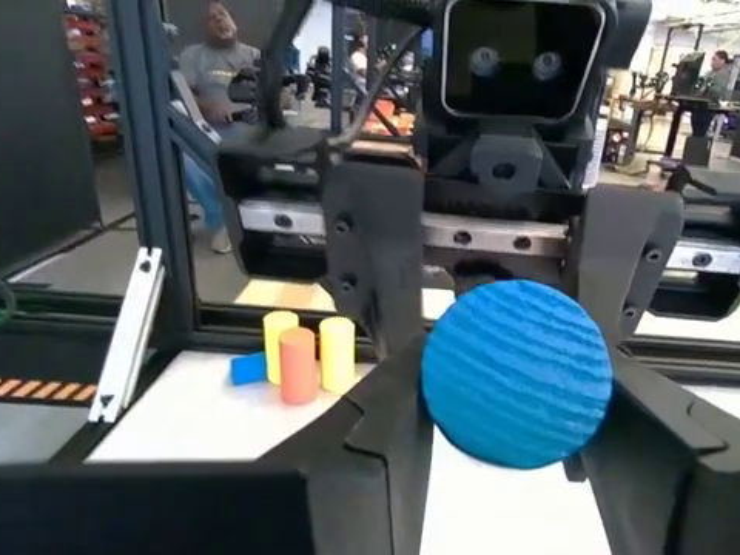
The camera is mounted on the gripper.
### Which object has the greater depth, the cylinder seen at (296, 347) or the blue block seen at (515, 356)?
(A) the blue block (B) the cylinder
B

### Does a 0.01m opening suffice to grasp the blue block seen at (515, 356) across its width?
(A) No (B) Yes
A

